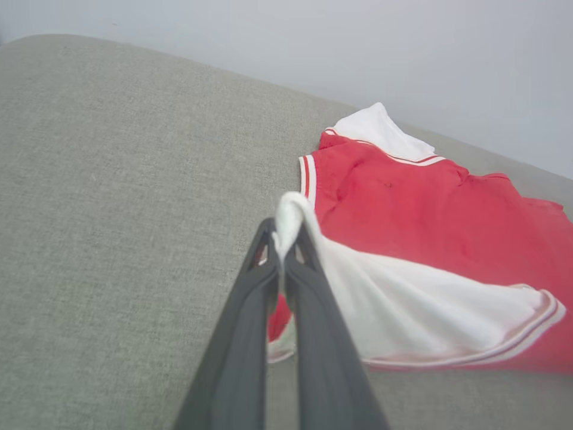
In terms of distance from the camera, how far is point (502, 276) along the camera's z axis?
28.1 cm

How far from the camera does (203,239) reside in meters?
0.226

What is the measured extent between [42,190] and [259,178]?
0.172m

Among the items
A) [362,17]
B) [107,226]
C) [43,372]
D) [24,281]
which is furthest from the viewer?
[362,17]

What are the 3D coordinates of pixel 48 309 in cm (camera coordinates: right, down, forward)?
(-14.2, 5.7, 17.4)

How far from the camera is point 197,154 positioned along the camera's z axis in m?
0.281

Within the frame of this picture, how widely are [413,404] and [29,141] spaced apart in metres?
0.367

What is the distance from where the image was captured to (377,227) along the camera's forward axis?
270mm

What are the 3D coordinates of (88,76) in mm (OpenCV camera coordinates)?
(-224, -157, 323)

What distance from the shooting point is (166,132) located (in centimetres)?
28.9

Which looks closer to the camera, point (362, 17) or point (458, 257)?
point (458, 257)

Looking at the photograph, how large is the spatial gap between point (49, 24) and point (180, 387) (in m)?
0.761

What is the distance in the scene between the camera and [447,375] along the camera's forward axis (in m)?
0.221

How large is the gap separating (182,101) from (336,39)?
0.365 metres

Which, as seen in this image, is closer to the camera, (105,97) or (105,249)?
(105,249)

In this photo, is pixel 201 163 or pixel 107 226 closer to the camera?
pixel 107 226

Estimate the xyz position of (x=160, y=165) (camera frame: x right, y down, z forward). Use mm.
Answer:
(-112, -44, 261)

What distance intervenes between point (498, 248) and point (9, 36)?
3.178 feet

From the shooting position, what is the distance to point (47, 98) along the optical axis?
0.283 metres

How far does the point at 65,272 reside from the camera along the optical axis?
0.618ft

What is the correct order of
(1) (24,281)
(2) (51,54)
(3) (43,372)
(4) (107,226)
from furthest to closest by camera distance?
(2) (51,54)
(4) (107,226)
(1) (24,281)
(3) (43,372)

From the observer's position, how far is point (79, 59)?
1.125 feet

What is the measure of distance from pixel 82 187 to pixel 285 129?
0.692 ft
